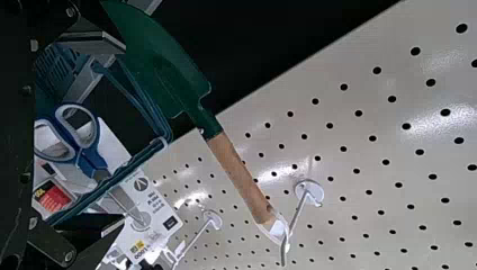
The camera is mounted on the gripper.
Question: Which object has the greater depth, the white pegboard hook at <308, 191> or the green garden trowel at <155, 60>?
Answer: The white pegboard hook is further away.

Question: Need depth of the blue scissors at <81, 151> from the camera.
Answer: Close to 0.28 m.

